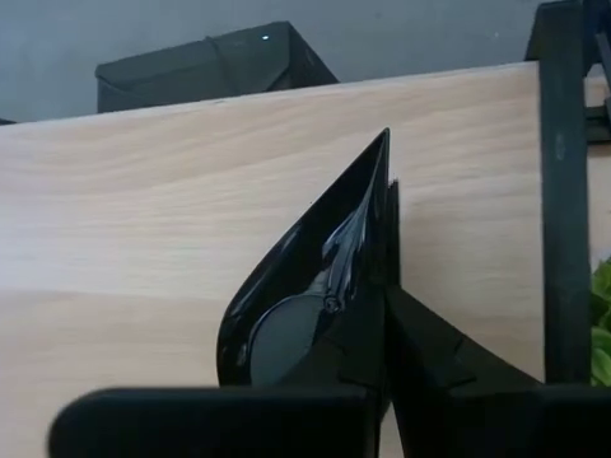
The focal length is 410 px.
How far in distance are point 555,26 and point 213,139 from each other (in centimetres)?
13.2

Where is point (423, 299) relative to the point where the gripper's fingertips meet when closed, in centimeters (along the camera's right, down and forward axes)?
(2.0, 0.5, 3.1)

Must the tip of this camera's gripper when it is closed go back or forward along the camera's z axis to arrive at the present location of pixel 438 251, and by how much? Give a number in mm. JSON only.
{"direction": "forward", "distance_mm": 30}

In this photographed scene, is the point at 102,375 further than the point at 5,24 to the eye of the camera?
No

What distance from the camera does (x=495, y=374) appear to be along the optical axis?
0.06 metres

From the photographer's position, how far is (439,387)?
0.06 meters

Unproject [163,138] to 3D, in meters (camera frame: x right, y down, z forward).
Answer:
(-0.064, -0.041, 0.192)

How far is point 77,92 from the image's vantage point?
4.210 feet

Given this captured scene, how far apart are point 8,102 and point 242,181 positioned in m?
1.59

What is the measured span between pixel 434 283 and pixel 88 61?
4.661 ft

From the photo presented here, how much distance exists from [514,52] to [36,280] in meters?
1.14

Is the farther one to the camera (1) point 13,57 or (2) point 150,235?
(1) point 13,57

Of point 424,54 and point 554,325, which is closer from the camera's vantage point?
point 554,325

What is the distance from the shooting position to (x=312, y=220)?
11.9cm

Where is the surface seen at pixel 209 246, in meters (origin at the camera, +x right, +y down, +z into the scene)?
(-0.039, 0.007, 0.176)

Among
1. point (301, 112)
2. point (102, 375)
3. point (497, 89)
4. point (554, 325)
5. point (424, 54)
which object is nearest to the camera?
point (554, 325)

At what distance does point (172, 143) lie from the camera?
19.0cm

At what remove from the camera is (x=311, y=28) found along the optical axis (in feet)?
4.03

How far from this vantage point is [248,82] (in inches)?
29.18

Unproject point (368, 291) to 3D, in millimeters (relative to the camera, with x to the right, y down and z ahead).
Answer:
(16, 16, 101)

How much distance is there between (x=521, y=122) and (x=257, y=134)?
100 mm

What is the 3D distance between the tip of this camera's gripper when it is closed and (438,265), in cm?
4.0

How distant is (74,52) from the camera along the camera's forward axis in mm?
1299

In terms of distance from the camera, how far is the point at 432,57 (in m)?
1.10

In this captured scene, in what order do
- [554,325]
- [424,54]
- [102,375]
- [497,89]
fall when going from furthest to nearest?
[424,54] > [102,375] > [497,89] > [554,325]

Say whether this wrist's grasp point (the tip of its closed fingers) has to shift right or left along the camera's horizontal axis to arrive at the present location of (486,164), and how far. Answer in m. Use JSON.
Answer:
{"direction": "right", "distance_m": 0.041}

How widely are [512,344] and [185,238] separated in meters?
0.13
